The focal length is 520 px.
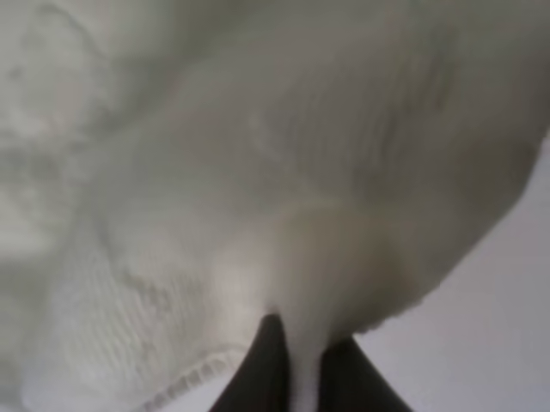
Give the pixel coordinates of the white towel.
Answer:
[258,172]

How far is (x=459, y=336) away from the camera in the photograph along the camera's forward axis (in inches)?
6.14

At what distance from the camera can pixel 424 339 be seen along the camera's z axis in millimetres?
158
